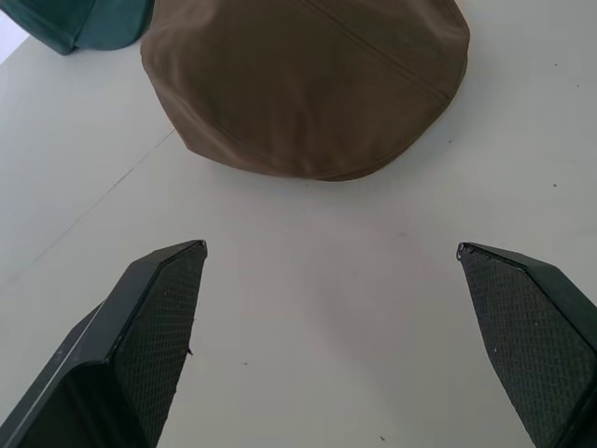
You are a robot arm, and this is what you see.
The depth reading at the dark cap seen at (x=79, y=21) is 0.460 m.
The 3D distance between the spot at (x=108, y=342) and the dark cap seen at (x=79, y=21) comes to 0.549 m.
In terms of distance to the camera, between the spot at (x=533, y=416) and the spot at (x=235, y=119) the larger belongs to the spot at (x=235, y=119).
